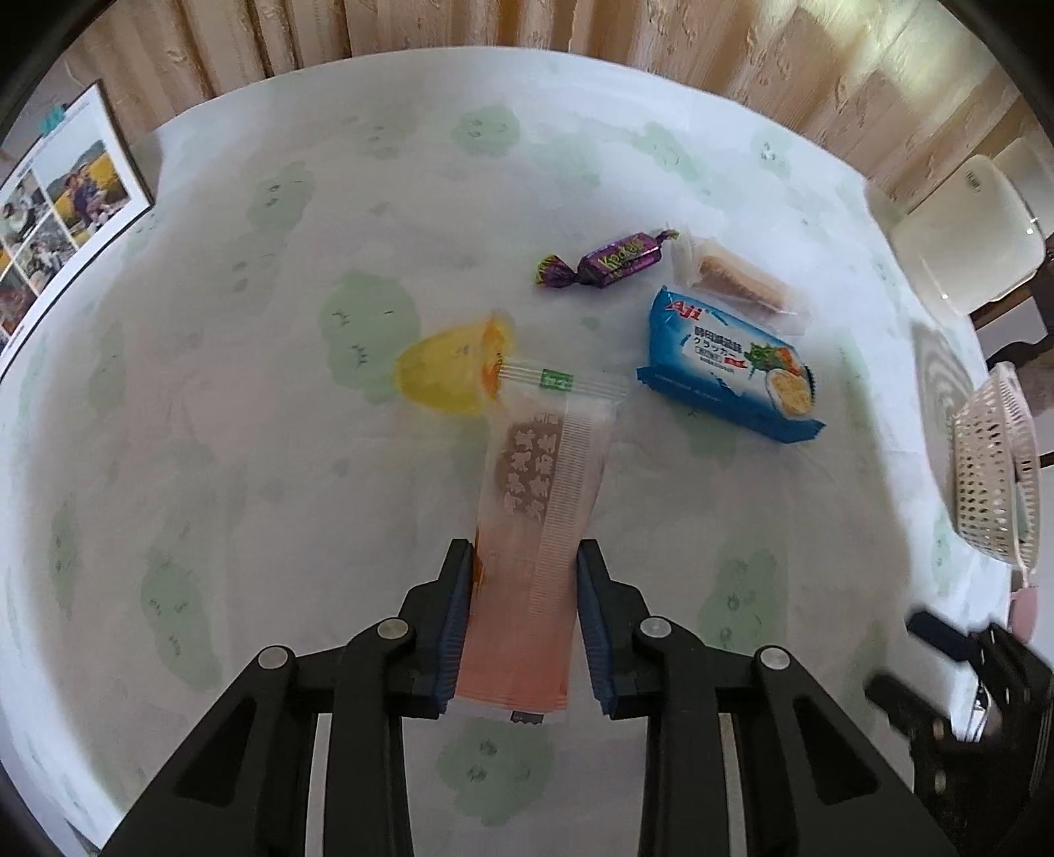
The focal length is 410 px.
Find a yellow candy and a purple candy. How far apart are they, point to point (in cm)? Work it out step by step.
Yellow candy: pixel (448, 373), depth ~ 13.9 cm
Purple candy: pixel (631, 254), depth ~ 17.4 cm
Difference across the image ~ 10.2 cm
Depth difference = 17.4 - 13.9 = 3.5 cm
Distance = sqrt(difference across the image**2 + depth difference**2) = sqrt(10.2**2 + 3.5**2) = 10.8 cm
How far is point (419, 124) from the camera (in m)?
0.196
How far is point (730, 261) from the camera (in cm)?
17.4
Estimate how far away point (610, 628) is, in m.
0.078
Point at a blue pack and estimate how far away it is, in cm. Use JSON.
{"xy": [711, 361], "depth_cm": 15.0}
